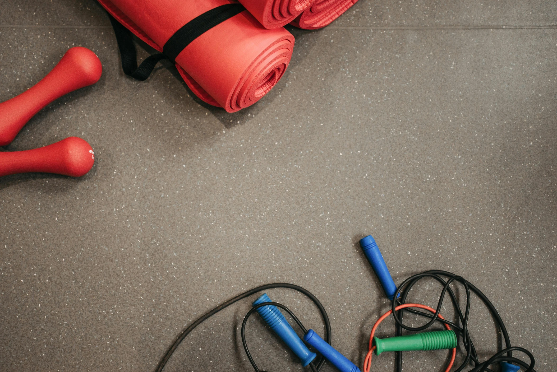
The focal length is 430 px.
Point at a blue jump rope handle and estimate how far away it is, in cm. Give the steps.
Location: (283, 329)
Edges: (258, 298), (310, 361)
Apparent span = sqrt((310 - 258)^2 + (361 - 298)^2) = 82 px
Actual span ≈ 12.5 cm
Distance = focal length * actual span / apparent span = 430 * 12.5 / 82 = 65.5 cm
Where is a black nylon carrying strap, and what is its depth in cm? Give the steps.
Location: (171, 42)
Edges: (122, 59), (245, 9)
Apparent span = sqrt((245 - 122)^2 + (59 - 9)^2) = 133 px
Actual span ≈ 19.3 cm
Distance = focal length * actual span / apparent span = 430 * 19.3 / 133 = 62.4 cm
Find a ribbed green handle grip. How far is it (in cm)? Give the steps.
Location: (417, 342)
Edges: (375, 346), (455, 338)
Apparent span = sqrt((455 - 375)^2 + (346 - 338)^2) = 80 px
Actual span ≈ 12.4 cm
Distance = focal length * actual span / apparent span = 430 * 12.4 / 80 = 66.7 cm
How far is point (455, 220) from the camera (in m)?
0.743
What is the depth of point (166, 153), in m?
0.703
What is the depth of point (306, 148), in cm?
72.6
